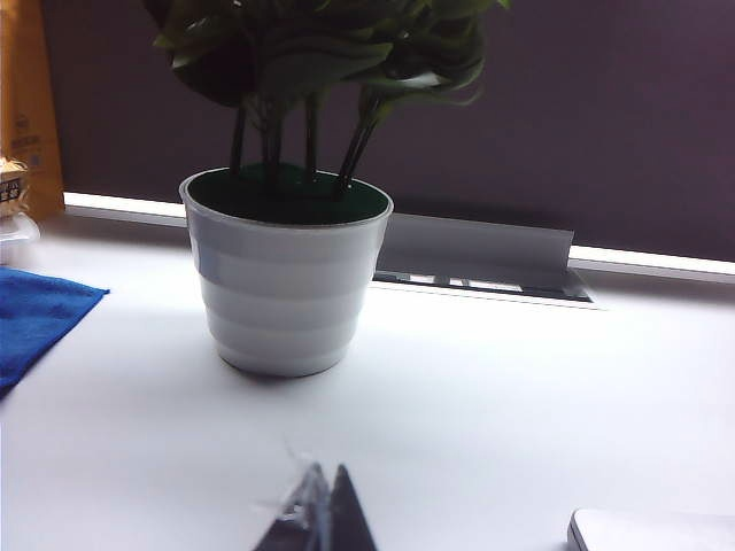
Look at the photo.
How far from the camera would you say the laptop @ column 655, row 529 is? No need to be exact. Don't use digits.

Eleven inches

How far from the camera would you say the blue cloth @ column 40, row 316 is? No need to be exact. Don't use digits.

Eighteen inches

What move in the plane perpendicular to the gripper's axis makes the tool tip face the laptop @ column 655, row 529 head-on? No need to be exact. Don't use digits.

Right six inches; down seven inches

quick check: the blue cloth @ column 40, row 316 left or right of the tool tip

Left

